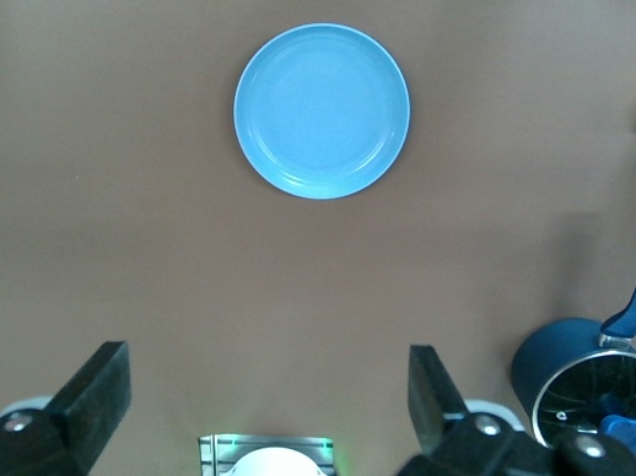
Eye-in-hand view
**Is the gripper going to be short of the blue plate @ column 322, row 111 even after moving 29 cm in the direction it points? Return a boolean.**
True

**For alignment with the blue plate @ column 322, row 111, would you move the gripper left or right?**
Right.

